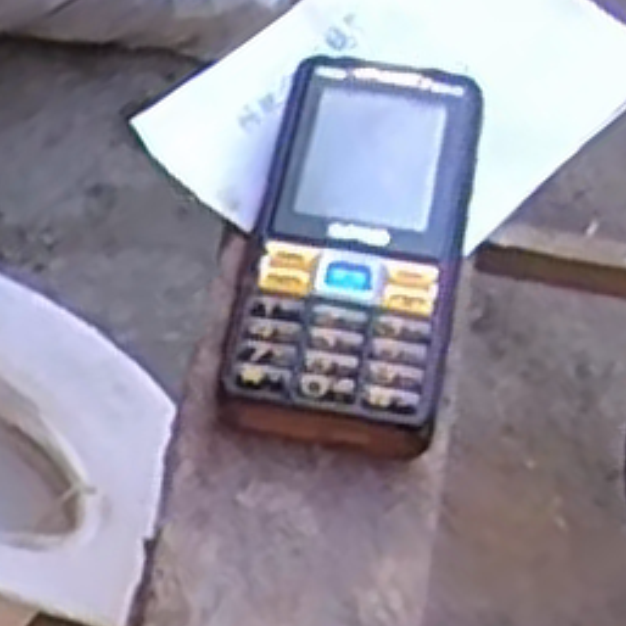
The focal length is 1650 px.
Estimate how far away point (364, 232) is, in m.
0.457
